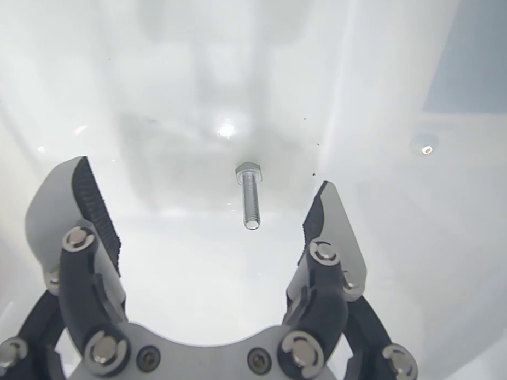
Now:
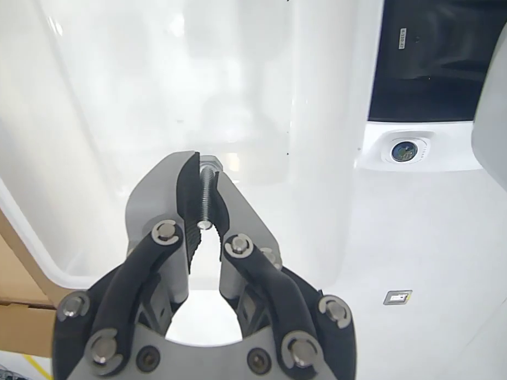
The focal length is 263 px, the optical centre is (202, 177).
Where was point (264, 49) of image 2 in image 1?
[291, 10]
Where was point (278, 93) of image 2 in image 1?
[305, 86]
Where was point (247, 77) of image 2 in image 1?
[258, 58]
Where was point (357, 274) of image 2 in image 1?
hidden
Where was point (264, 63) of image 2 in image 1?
[289, 35]
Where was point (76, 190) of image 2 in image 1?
[19, 206]
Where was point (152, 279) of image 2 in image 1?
on the gripper
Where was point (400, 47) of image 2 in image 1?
hidden
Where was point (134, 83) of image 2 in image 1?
[76, 62]
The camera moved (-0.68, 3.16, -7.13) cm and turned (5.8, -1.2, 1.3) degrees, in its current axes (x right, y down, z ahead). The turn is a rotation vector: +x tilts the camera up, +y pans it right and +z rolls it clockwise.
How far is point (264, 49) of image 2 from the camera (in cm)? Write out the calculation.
Same point in image 1: (291, 10)
Lens distortion: small
With the camera's turn undone = (291, 10) rotated by (-5.8, 1.2, -1.3) degrees = (289, 42)
Disparity in x = 289 - 264 = 25 px
Pixels from centre = 289 - 202 = 87 px
Depth = (focal length * move right - pixels from centre * move ahead) / disparity = (263 * (-0.68) - 87 * (-7.13)) / 25 = (-178.84 - (-620.31)) / 25 = 441.47 / 25 = 17.7 cm
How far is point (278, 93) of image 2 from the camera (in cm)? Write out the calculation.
Same point in image 1: (305, 86)
Lens distortion: small
With the camera's turn undone = (305, 86) rotated by (-5.8, 1.2, -1.3) degrees = (306, 112)
Disparity in x = 306 - 278 = 28 px
Pixels from centre = 306 - 202 = 104 px
Depth = (focal length * move right - pixels from centre * move ahead) / disparity = (263 * (-0.68) - 104 * (-7.13)) / 28 = (-178.84 - (-741.52)) / 28 = 562.68 / 28 = 20.1 cm
